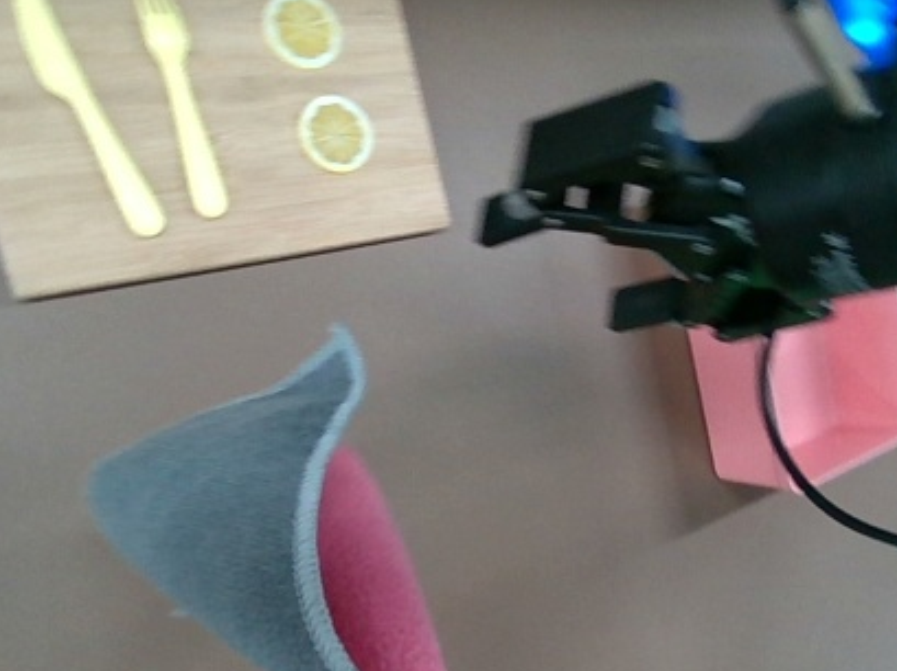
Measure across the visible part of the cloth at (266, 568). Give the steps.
Real size ≈ 5.7 cm
Edge pixels: (168, 595), (398, 533)
Size in the image = √((398 - 168)² + (595 - 533)²) = 238 px
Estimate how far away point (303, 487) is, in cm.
18.1
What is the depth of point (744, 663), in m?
0.935
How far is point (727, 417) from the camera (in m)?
0.873
